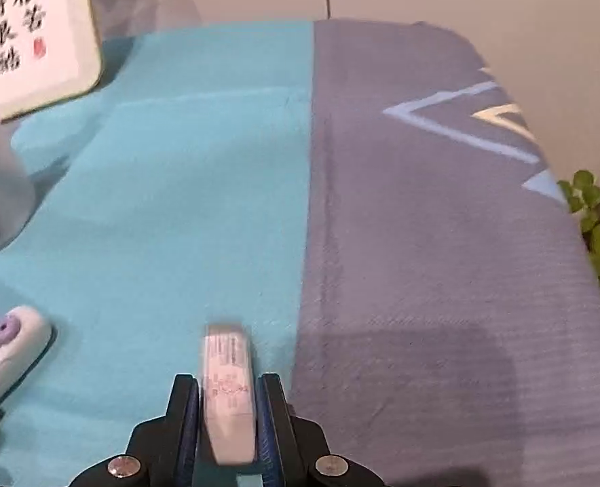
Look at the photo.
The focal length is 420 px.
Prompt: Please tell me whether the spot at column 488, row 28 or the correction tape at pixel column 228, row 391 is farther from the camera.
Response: The spot at column 488, row 28.

